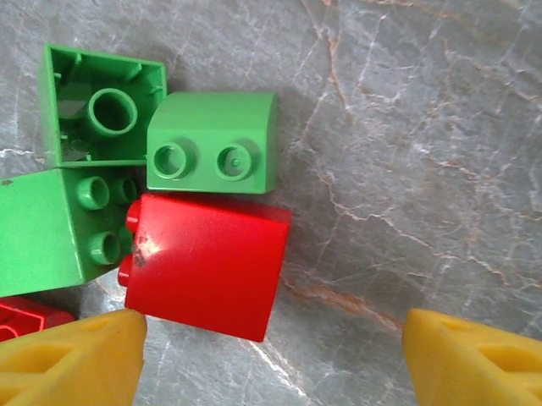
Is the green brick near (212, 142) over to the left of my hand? yes
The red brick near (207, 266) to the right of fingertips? no
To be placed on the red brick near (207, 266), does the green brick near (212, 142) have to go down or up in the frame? down
